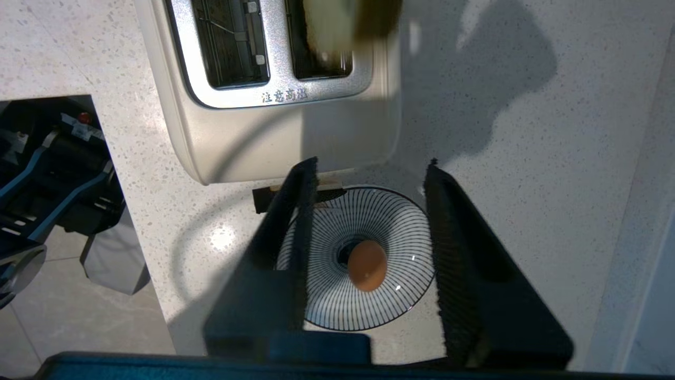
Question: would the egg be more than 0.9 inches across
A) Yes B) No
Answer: A

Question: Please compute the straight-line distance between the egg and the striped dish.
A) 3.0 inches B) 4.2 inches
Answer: A

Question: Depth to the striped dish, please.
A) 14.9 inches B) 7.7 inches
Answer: A

